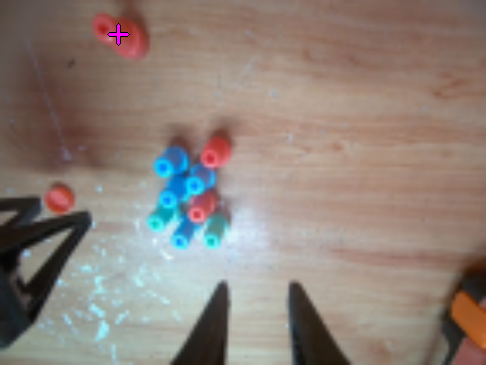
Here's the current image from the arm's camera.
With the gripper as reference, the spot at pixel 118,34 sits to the left.
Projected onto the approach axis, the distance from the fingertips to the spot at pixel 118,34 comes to 11.7cm.
